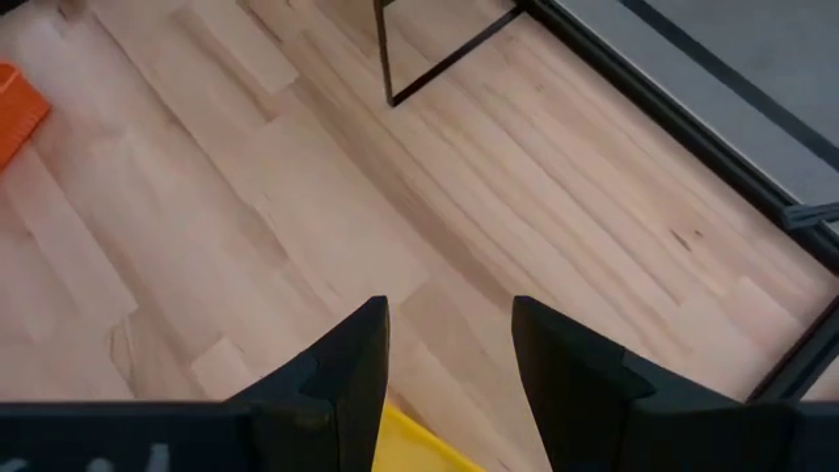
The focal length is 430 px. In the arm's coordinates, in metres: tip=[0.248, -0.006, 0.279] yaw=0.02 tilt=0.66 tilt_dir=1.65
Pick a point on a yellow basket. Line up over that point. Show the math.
Yellow basket: pixel (412, 451)
Where the gripper would land: (441, 354)
Error right in the image ≈ -0.027 m
Error up in the image ≈ -0.082 m
Image right, in the arm's axes = (cos(yaw), sin(yaw)) = (cos(0.02), sin(0.02)) = (1.000, 0.020)
Image up, in the arm's axes = (-sin(yaw), cos(yaw)) = (-0.020, 1.000)
Move = error right × image right + error up × image up = -0.027 × (1.000, 0.020) + (-0.082) × (-0.020, 1.000) = (-0.025, -0.083) m
Goal = tip + move = (0.248, -0.006) + (-0.025, -0.083) = (0.223, -0.089) m
Distance to move = √((-0.025)² + (-0.083)²) = 0.087 m
Lined up before the move (within 0.02 m)? 0.087 ≥ 0.02, so no
